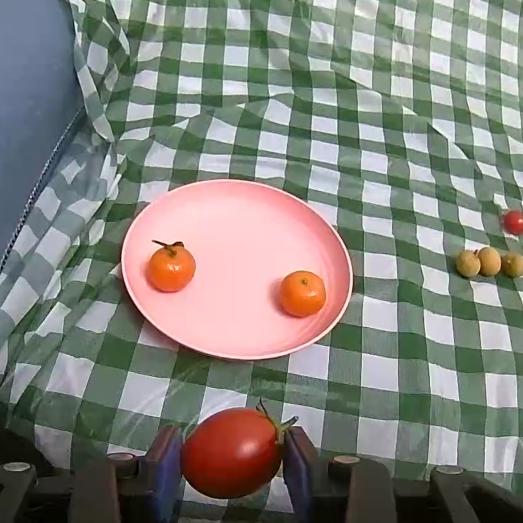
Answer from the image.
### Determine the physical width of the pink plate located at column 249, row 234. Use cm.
19.7

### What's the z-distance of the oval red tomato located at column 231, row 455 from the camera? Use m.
0.129

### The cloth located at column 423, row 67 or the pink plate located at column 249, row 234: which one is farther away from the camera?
cloth

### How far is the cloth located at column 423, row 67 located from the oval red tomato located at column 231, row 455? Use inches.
26.3

